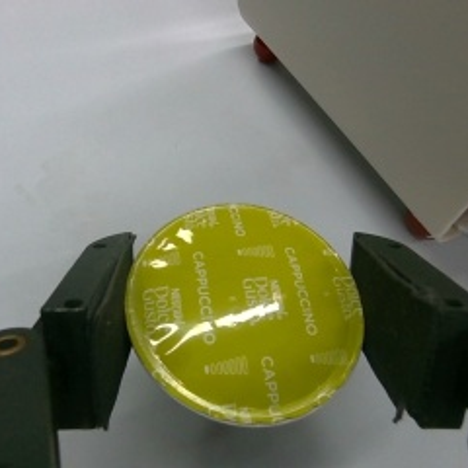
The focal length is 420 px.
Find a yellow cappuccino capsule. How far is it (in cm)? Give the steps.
Location: (244, 303)
Edges: (159, 230), (329, 399)
Span in pixels = √((329 − 159)² + (399 − 230)²) = 240 px
Actual span ≈ 5.0 cm
Distance = focal length × actual span / span in pixels = 420 × 5.0 / 240 = 8.8 cm
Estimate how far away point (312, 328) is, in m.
0.086
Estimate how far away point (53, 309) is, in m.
0.069
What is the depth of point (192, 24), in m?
0.247
